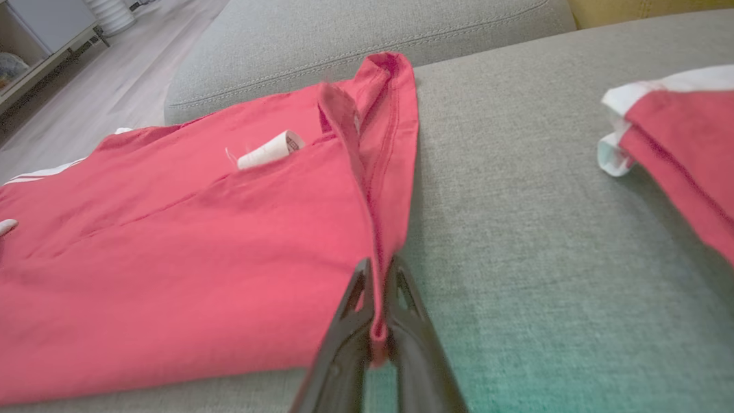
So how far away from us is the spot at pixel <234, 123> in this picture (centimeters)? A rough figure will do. ~25 centimeters.
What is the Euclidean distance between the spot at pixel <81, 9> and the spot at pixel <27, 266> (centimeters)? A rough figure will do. ~298 centimeters.
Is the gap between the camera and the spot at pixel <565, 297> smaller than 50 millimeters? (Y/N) N.
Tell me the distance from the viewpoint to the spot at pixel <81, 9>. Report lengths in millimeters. ~2272 millimeters.
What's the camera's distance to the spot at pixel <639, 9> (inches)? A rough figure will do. ~13 inches.
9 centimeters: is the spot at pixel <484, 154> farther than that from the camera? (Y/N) Y.
